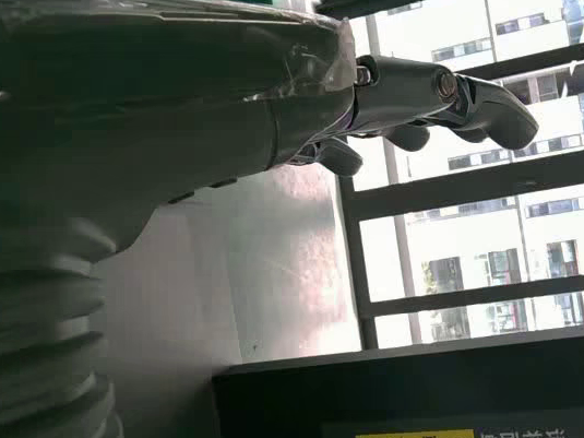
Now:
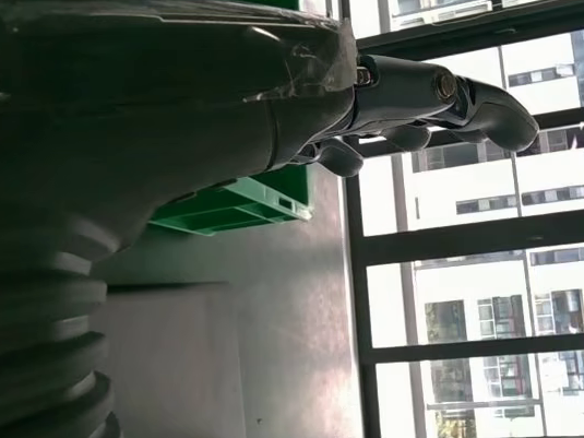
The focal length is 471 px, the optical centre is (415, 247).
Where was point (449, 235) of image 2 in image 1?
[440, 185]
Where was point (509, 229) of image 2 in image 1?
[500, 177]
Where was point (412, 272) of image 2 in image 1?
[406, 228]
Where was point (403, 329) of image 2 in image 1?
[400, 285]
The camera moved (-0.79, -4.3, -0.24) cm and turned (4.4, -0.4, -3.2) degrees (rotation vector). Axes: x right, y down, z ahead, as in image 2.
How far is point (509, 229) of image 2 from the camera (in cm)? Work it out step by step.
Match in image 1: (500, 177)
Lens distortion: small
Without the rotation = (500, 177) rotated by (-4.4, 0.4, 3.2) degrees = (505, 218)
Shift in y = 218 − 229 = -11 px
Pixels from centre = 218 − 247 = -29 px
Depth = (focal length × move down − pixels from centre × move ahead) / shift = (471 × (-4.3) − (-29) × (-0.24)) / (-11) = (-2025.3 − 6.96) / (-11) = -2032.26 / (-11) = 184.8 cm
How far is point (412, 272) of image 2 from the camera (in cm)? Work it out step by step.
Match in image 1: (406, 228)
Lens distortion: small
Without the rotation = (406, 228) rotated by (-4.4, 0.4, 3.2) degrees = (409, 264)
Shift in y = 264 − 272 = -8 px, too small to triangulate
Estimated depth ≈ 196.9 cm
